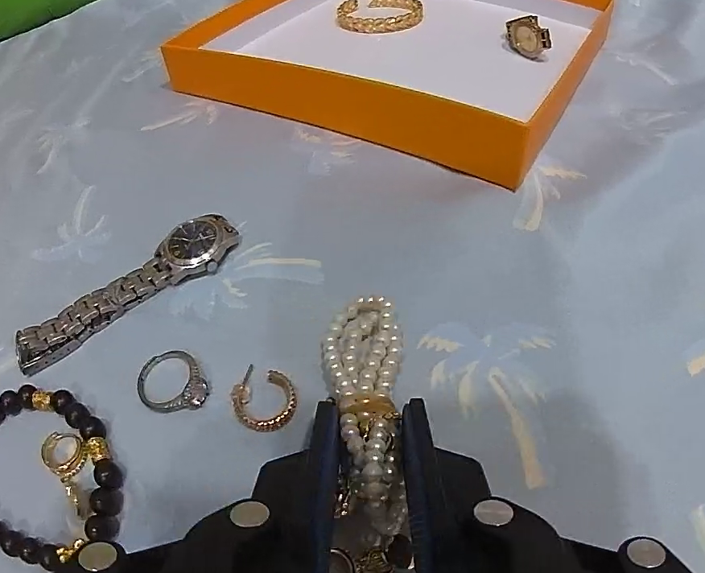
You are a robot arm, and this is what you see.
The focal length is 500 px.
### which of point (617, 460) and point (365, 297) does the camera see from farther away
Point (365, 297)

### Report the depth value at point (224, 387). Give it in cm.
13.8 centimetres

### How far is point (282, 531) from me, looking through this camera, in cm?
7.6 centimetres

